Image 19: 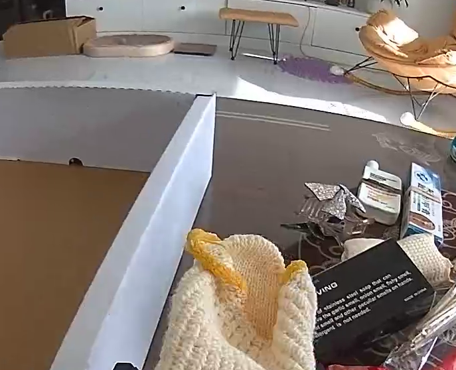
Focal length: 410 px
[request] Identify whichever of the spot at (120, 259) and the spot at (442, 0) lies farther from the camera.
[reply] the spot at (442, 0)
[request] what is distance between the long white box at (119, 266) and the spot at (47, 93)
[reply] ~302 millimeters
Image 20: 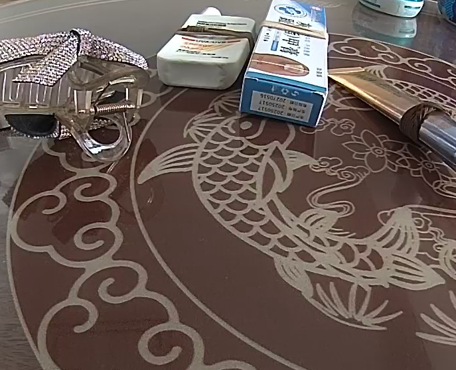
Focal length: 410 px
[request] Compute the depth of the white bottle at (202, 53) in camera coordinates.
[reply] ~239 millimeters
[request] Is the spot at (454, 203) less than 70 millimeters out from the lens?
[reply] no
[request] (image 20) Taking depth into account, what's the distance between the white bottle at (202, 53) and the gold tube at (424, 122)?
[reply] ~131 millimeters
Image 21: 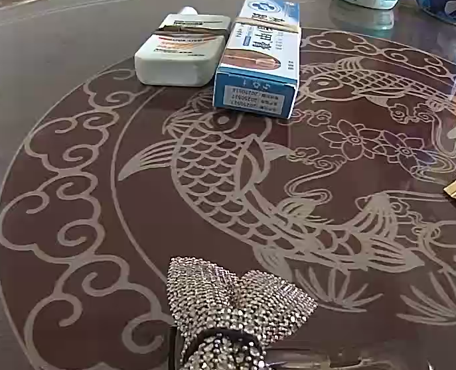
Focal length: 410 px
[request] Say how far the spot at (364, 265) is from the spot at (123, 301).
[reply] ~90 millimeters
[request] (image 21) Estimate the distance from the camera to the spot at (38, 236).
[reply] ~156 millimeters
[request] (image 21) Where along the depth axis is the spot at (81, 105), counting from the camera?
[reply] ~231 millimeters
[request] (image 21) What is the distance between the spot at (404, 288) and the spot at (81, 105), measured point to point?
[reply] ~197 millimeters
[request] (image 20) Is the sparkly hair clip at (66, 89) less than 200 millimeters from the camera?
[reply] yes
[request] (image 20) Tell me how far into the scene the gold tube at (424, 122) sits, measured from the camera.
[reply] ~189 millimeters
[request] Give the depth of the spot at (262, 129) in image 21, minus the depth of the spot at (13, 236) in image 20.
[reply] 54 millimeters
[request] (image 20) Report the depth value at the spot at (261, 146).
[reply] ~198 millimeters
